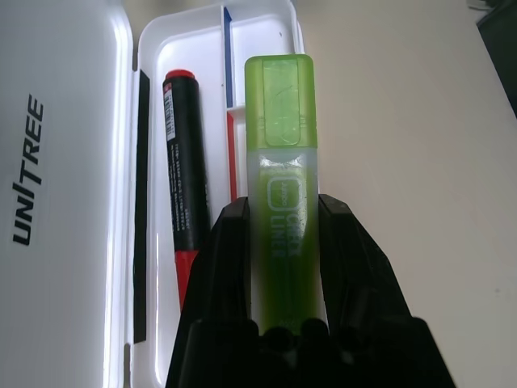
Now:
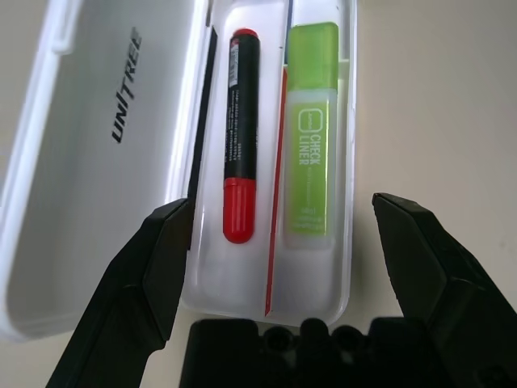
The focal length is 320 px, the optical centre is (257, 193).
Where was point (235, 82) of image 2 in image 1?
[173, 135]
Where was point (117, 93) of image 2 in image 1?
[14, 184]
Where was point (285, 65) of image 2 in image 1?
[229, 109]
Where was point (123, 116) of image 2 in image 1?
[29, 210]
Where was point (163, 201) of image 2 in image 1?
[103, 292]
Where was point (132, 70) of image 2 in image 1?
[35, 149]
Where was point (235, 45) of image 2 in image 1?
[168, 91]
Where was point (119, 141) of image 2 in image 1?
[26, 244]
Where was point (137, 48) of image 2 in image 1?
[39, 119]
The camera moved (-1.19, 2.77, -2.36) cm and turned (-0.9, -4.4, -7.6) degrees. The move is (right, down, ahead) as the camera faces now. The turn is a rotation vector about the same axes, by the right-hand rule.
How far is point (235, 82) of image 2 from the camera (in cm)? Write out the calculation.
Match in image 1: (173, 135)
Lens distortion: small
Corrected for the turn = (173, 135) rotated by (0.9, 4.4, 7.6) degrees = (207, 122)
Parallax in y = 122 - 82 = 40 px
Pixels from centre = 122 - 193 = -71 px
Depth = (focal length * move down - pixels from centre * move ahead) / parallax = (320 * 2.77 - (-71) * (-2.36)) / 40 = (886.4 - 167.56) / 40 = 718.84 / 40 = 18.0 cm
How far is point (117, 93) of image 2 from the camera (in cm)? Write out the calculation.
Match in image 1: (14, 184)
Lens distortion: small
Corrected for the turn = (14, 184) rotated by (0.9, 4.4, 7.6) degrees = (54, 151)
Parallax in x = 54 - 117 = -63 px
Pixels from centre = 54 - 257 = -203 px
Depth = (focal length * move right - pixels from centre * move ahead) / parallax = (320 * (-1.19) - (-203) * (-2.36)) / (-63) = (-380.8 - 479.08) / (-63) = -859.88 / (-63) = 13.6 cm
